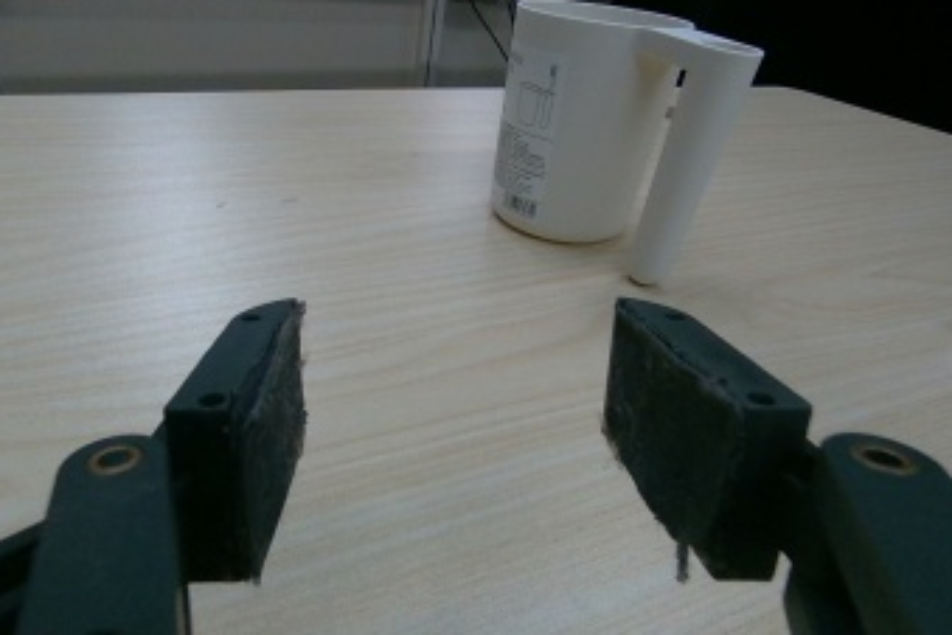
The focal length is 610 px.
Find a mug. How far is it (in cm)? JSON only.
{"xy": [599, 54], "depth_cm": 23.1}
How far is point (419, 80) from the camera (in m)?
1.590
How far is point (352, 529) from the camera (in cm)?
14.0
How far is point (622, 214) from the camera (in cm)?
27.8
